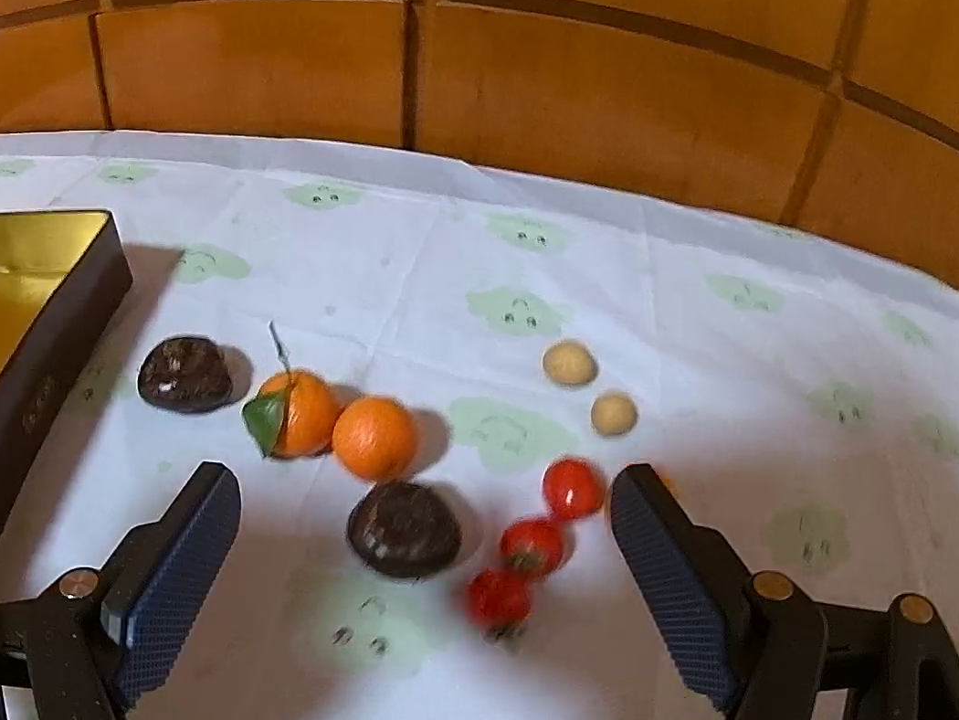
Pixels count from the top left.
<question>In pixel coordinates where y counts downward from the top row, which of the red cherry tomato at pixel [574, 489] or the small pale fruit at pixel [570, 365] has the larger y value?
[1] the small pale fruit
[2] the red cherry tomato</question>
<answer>[2] the red cherry tomato</answer>
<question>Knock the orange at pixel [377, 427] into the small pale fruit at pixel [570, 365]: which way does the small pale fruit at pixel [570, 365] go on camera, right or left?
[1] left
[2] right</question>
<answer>[2] right</answer>
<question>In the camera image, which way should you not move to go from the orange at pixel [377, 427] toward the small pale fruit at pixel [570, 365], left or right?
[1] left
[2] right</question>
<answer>[1] left</answer>
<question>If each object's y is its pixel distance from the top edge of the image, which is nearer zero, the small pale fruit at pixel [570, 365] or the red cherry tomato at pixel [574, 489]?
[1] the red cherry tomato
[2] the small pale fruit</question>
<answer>[2] the small pale fruit</answer>
